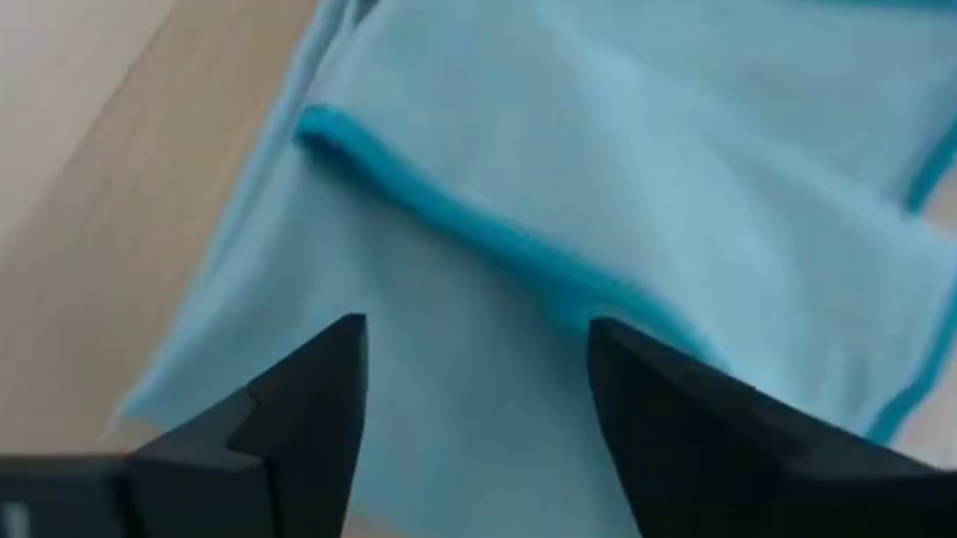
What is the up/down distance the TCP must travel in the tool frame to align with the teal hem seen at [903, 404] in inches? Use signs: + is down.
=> 1.3
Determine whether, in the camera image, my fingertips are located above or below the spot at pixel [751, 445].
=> above
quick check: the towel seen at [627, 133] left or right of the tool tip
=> right
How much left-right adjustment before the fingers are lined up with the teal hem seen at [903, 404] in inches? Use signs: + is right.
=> 4.7
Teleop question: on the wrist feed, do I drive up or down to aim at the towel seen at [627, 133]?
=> up
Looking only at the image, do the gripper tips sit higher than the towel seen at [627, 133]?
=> no
